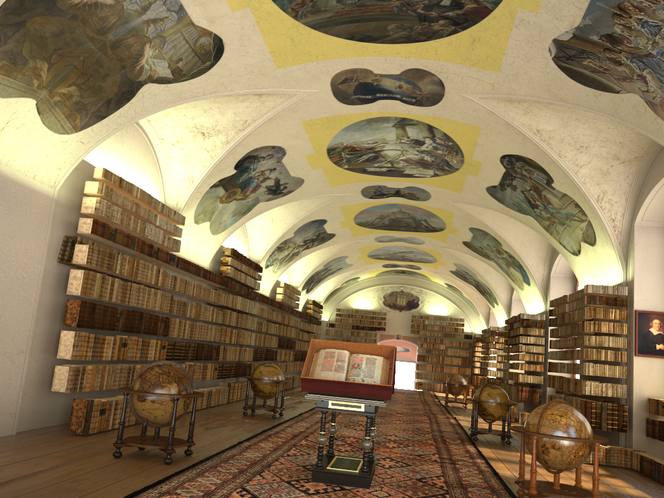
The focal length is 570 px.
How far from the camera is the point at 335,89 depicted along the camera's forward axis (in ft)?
40.8

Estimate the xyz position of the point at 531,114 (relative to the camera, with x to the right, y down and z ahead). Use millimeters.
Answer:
(4132, -3027, 11915)

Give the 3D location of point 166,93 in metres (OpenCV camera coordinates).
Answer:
(-3.09, -3.12, 10.74)

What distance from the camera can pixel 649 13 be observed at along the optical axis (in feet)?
24.7

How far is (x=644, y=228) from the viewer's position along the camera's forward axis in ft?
42.3

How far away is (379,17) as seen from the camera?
9.80 meters

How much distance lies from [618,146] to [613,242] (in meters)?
2.29

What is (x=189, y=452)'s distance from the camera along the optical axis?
8.99 metres

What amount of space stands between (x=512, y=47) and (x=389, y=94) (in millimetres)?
3412

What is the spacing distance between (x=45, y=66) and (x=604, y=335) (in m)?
12.6

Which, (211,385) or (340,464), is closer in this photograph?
(340,464)

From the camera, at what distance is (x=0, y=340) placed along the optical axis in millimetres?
9016

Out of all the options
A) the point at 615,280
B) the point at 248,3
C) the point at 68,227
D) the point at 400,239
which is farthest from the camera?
the point at 400,239

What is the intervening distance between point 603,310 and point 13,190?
11803mm

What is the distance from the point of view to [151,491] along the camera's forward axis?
21.8 ft

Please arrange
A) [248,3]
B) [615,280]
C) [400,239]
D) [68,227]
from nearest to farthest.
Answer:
1. [248,3]
2. [68,227]
3. [615,280]
4. [400,239]

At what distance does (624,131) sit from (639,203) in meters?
1.97

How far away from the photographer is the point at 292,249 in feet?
79.5

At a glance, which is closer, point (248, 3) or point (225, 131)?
point (248, 3)

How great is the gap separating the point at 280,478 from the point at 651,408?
330 inches

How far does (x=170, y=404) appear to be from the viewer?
8483mm

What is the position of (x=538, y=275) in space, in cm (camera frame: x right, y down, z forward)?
(747, 56, 2079)

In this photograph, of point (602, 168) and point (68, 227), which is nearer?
point (68, 227)
